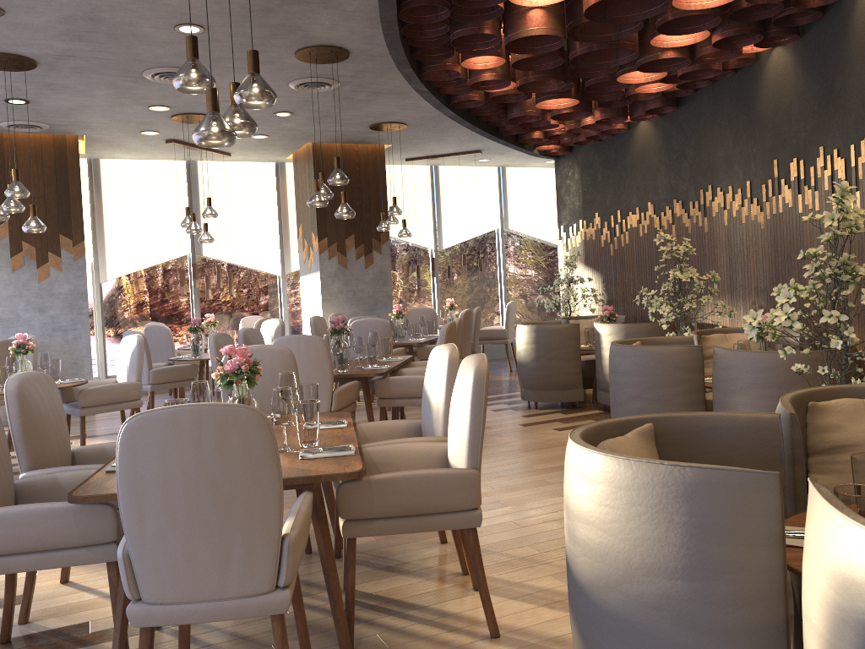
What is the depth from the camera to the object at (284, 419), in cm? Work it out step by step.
Edge pixels: (280, 387), (285, 452)
Real size parallel to the image plane ≈ 24.9 cm
Size in the image = √((285 - 280)² + (452 - 387)²) = 65 px
Focal length ≈ 750 px
Depth = focal length × real size / size in the image = 750 × 24.9 / 65 = 287.3 cm
